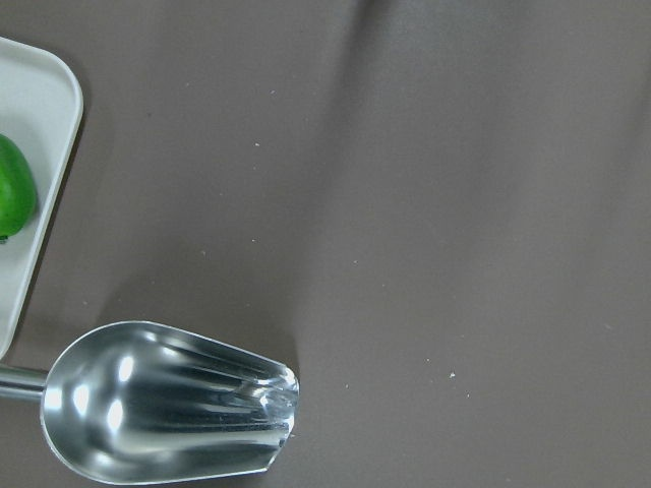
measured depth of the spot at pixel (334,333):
31.5 cm
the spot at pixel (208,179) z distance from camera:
31.4 cm
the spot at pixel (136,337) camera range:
28.4 cm
